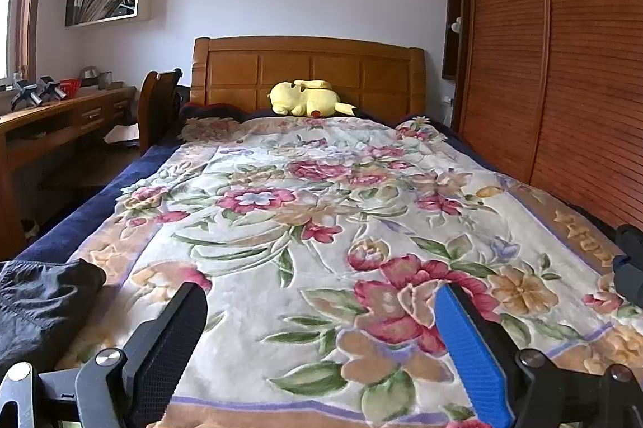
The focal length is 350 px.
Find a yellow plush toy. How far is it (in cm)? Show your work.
Location: (301, 97)
Edges: (269, 97), (338, 99)
Size in pixels = √((338 − 269)² + (99 − 97)²) = 69 px
Real size ≈ 36.2 cm
Distance from the camera = focal length × real size / size in pixels = 350 × 36.2 / 69 = 183.6 cm
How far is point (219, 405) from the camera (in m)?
0.33
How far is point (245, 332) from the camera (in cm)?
45.2
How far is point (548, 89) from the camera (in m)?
1.04
